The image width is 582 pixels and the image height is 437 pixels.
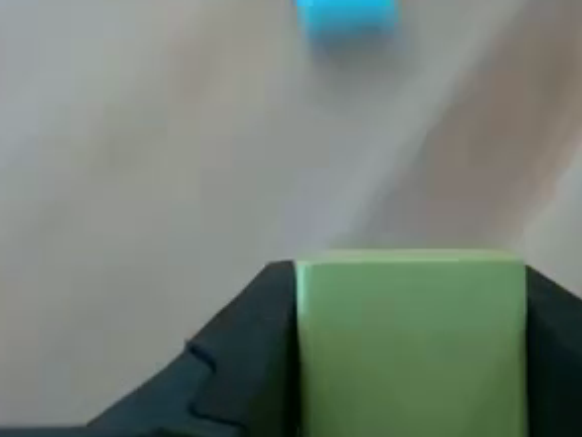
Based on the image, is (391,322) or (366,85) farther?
(366,85)

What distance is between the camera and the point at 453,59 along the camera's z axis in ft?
0.71

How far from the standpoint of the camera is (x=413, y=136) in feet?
0.68

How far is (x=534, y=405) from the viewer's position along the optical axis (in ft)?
0.26

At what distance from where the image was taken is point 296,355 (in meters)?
0.09

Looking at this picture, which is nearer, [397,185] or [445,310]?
[445,310]

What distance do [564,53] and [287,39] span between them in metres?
0.10

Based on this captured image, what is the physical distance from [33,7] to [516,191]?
16.0 cm

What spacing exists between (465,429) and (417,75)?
0.492ft

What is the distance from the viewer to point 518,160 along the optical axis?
0.687 ft

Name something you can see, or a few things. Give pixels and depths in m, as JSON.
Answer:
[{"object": "light green block", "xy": [413, 379], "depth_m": 0.083}]

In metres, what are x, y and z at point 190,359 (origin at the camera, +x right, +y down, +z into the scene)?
(-0.011, 0.015, 0.073)

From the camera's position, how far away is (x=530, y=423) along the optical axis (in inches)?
3.21

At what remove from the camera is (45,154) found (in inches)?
7.39

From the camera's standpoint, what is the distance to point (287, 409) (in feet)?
0.28

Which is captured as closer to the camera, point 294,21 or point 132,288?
point 132,288

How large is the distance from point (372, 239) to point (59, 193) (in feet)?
0.29

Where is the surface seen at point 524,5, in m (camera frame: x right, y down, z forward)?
(0.084, -0.076, 0.225)
